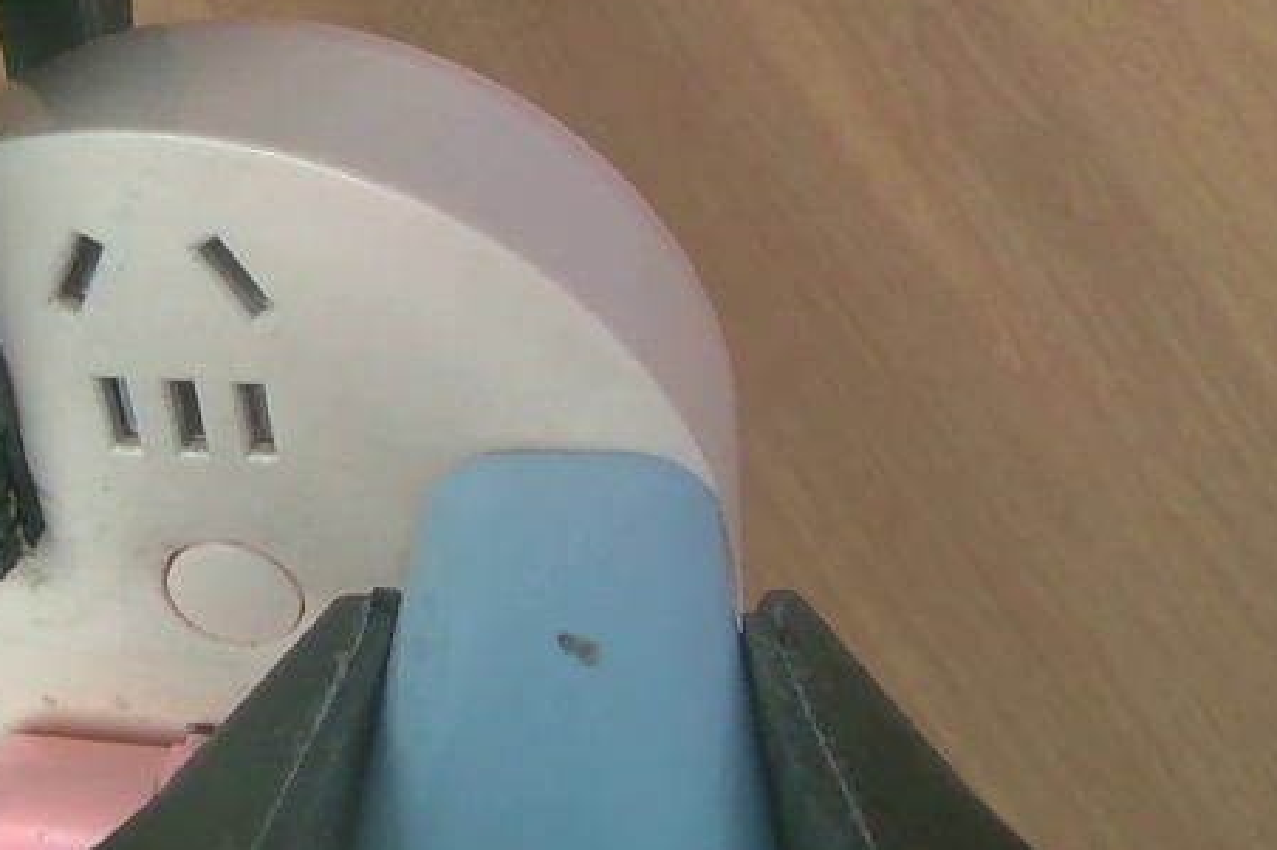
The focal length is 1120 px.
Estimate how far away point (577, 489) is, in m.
0.091
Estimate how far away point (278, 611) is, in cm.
10.8
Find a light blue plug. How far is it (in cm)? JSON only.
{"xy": [563, 780], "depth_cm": 7.0}
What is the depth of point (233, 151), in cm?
8.4
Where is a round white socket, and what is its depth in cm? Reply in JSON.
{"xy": [295, 269], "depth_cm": 8.9}
